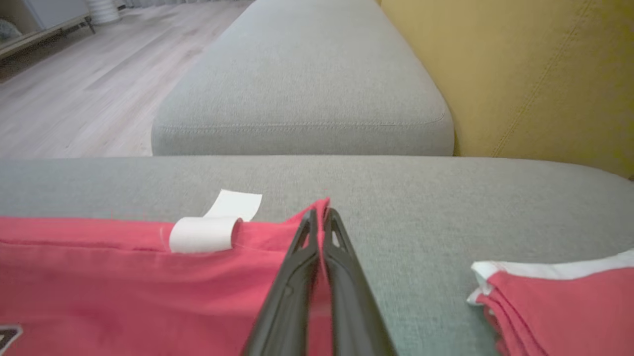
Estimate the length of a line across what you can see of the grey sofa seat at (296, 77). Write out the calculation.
Actual size ≈ 49.2 cm
Edge pixels: (184, 77), (430, 77)
Size in the image = 430 − 184 = 246 px
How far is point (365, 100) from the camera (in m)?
0.41
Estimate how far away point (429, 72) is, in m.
0.56
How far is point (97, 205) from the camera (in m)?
0.23
